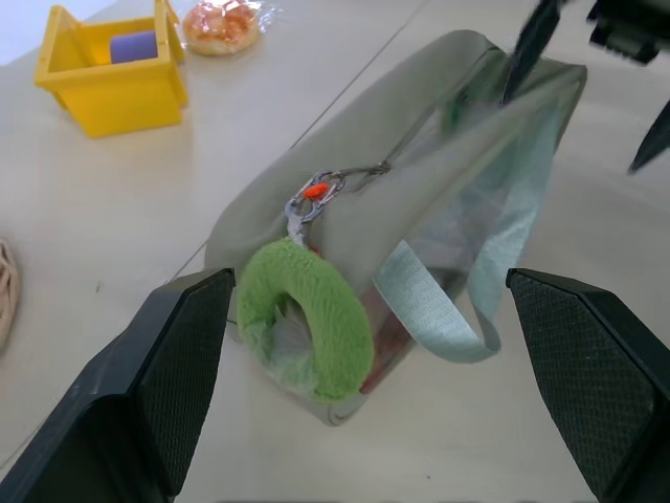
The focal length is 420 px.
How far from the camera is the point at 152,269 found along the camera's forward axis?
33.9cm

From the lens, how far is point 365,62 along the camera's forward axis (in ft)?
1.65

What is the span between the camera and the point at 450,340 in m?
0.18

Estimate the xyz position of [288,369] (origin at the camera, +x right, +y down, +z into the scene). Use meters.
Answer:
(-0.017, 0.042, 0.149)

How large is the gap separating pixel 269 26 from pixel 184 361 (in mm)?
578

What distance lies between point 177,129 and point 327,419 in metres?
0.34

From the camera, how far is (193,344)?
76mm

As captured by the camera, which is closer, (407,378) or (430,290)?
(430,290)

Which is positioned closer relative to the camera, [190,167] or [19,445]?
[19,445]

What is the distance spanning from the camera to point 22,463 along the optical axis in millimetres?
51

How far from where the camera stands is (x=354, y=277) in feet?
0.51

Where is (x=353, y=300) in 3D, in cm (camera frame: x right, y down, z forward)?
(0.6, 1.6, 14.1)

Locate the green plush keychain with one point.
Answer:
[304,331]

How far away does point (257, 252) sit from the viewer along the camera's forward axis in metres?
0.16

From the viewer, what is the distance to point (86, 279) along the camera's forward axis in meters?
0.34

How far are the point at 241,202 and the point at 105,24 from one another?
44.1 cm

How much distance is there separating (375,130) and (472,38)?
0.10m

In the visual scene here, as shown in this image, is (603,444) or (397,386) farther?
(397,386)

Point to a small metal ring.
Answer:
(314,196)
